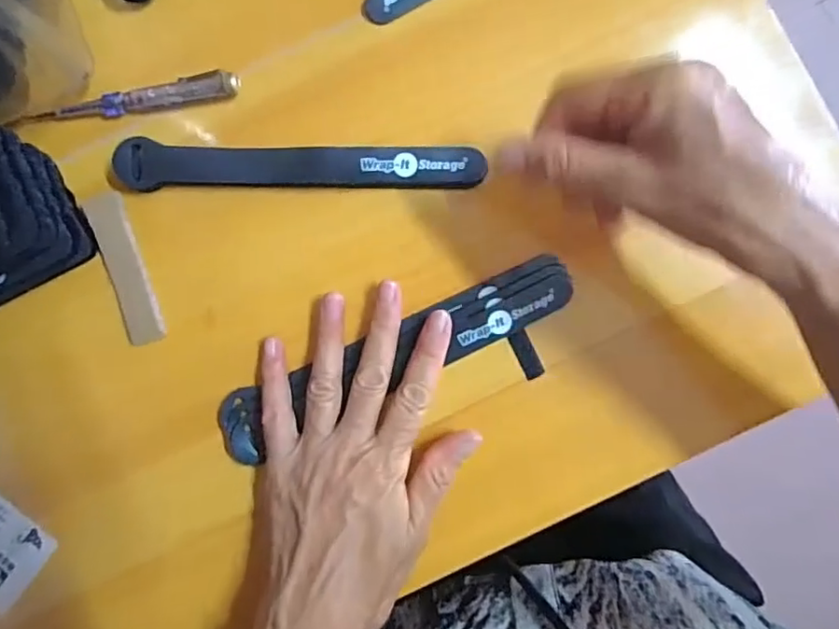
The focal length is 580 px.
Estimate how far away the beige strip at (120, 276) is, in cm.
32.4
